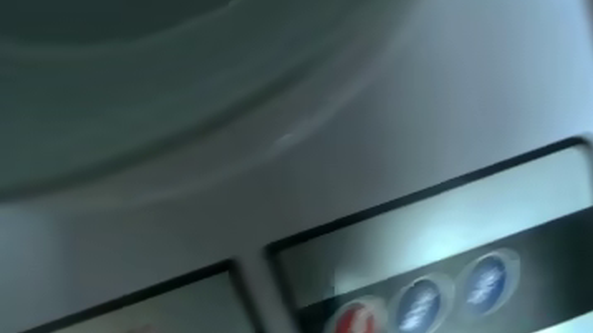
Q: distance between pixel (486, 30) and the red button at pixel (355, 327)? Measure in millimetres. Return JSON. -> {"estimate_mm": 63}
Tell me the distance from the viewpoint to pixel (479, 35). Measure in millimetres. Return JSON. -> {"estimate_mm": 99}
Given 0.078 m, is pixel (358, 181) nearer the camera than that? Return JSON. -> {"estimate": false}
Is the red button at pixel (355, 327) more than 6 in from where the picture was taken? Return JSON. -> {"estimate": false}
